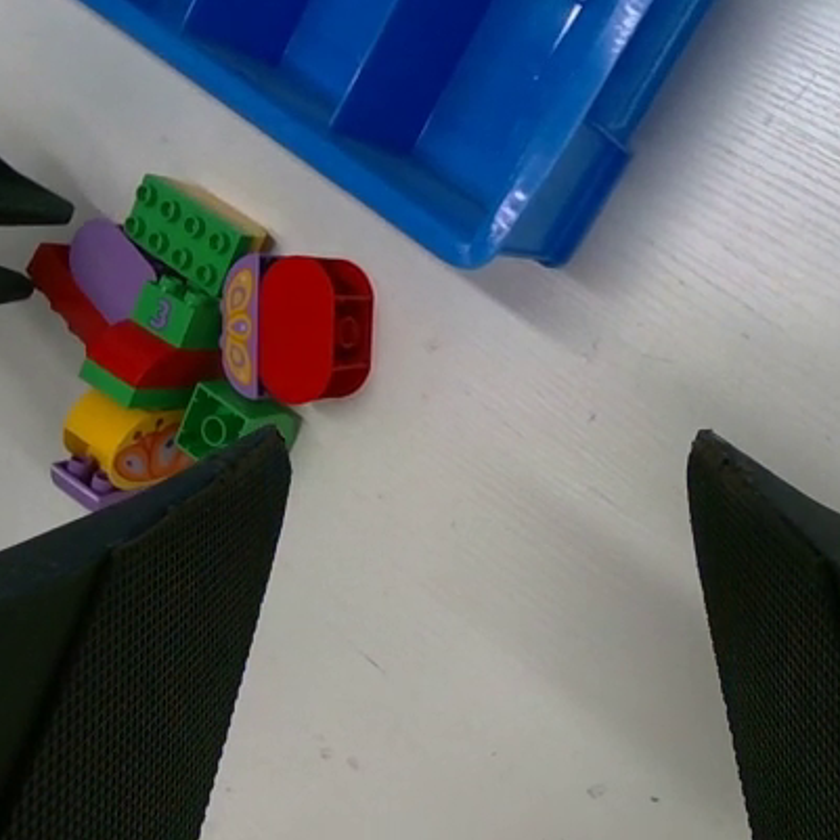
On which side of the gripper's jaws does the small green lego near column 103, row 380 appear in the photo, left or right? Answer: left
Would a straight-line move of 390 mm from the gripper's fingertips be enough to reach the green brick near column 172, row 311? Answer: yes
